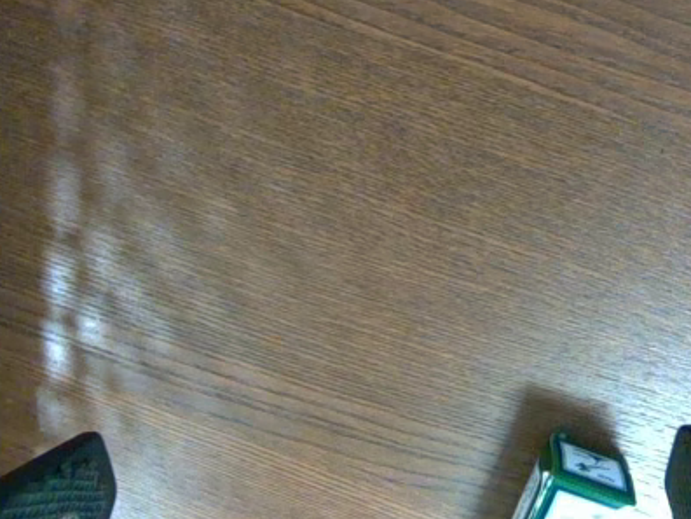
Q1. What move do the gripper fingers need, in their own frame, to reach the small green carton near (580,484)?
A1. 6.7 cm right, then 8.8 cm down, then 7.5 cm forward

